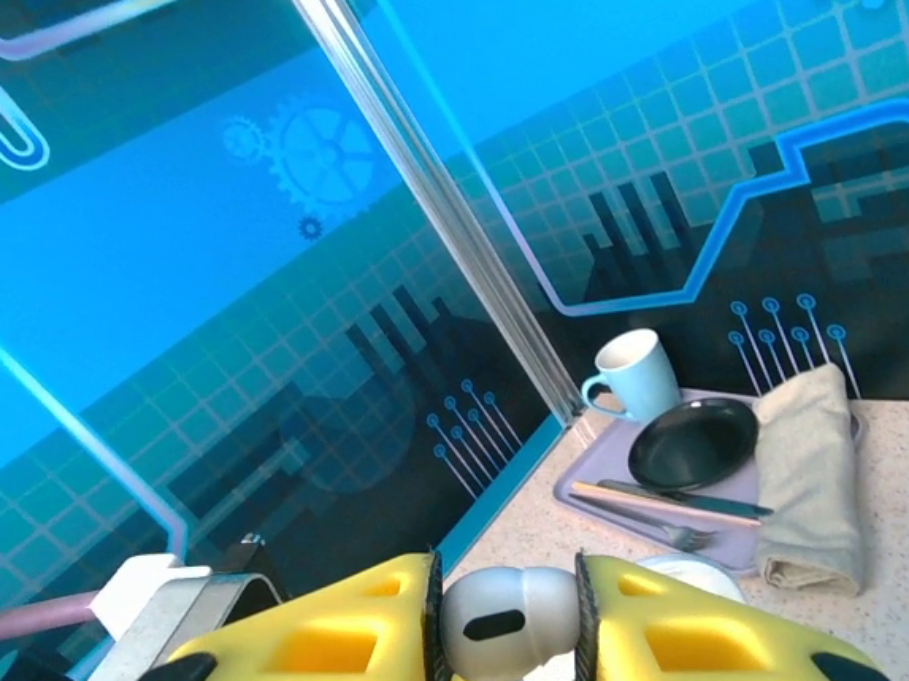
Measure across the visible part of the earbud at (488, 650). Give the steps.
Real span ≈ 1.7 cm
Endpoints: (444, 650), (571, 650)
Span in the image = 571 - 444 = 127 px
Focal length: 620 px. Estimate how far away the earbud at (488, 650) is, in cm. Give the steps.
Distance from the camera = focal length * real span / span in the image = 620 * 1.7 / 127 = 8.3 cm
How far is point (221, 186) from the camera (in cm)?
70.1
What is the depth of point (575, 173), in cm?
71.2
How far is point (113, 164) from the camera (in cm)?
63.6
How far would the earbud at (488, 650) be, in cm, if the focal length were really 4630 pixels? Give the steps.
Distance from the camera = focal length * real span / span in the image = 4630 * 1.7 / 127 = 62.0 cm
